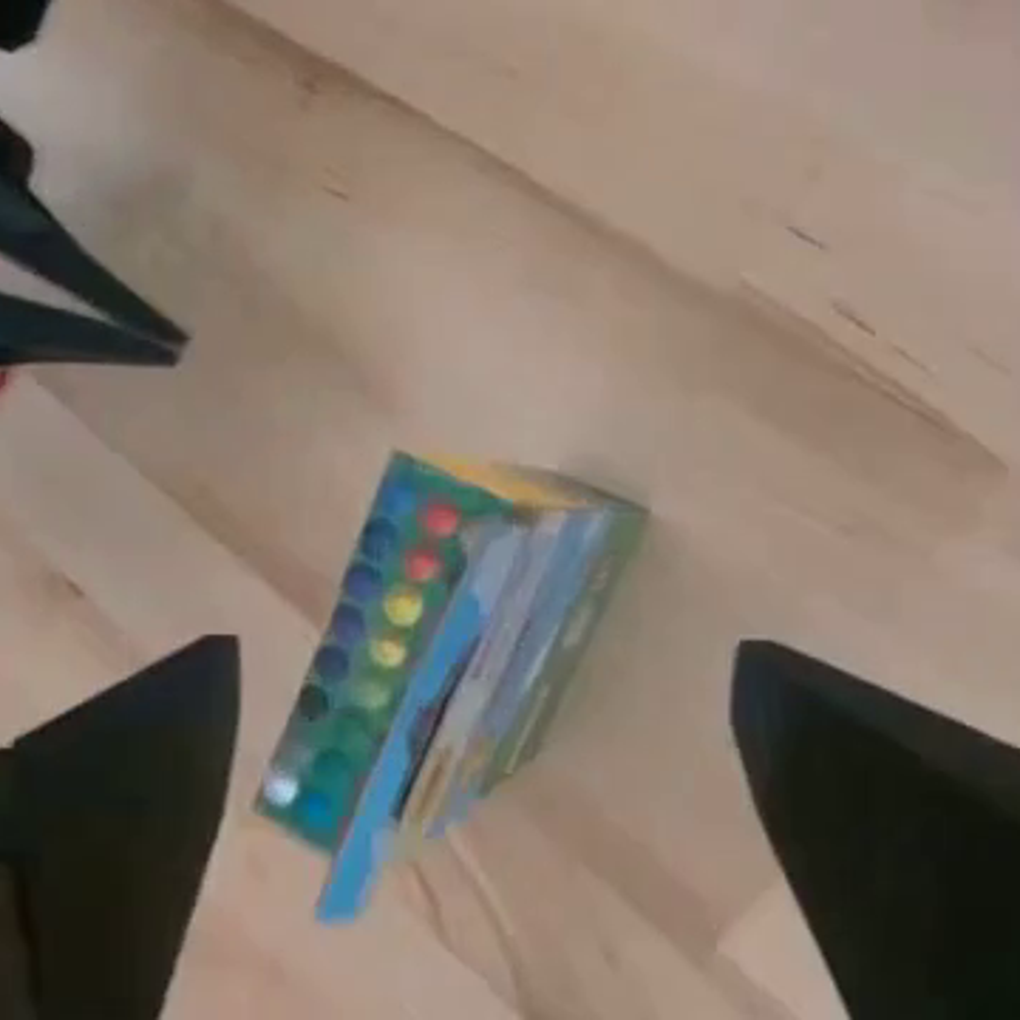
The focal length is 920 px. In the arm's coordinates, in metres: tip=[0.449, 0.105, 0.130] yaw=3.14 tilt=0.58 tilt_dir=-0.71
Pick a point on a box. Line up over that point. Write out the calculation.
Box: at (443, 661)
Where the gripper would land: (692, 593)
Error right in the picture ≈ -0.023 m
Error up in the picture ≈ -0.005 m
Picture right, in the arm's axes = (cos(yaw), sin(yaw)) = (cos(3.14), sin(3.14)) = (-1.000, 0.002)
Picture up, in the arm's axes = (-sin(yaw), cos(yaw)) = (-0.002, -1.000)
Move = error right × picture right + error up × picture up = -0.023 × (-1.000, 0.002) + (-0.005) × (-0.002, -1.000) = (0.023, 0.005) m
New position = tip + move = (0.449, 0.105) + (0.023, 0.005) = (0.472, 0.110) m
Length of the move = √(0.023² + 0.005²) = 0.024 m
Lined up before moving (within 0.02 m)? 0.024 ≥ 0.02, so no
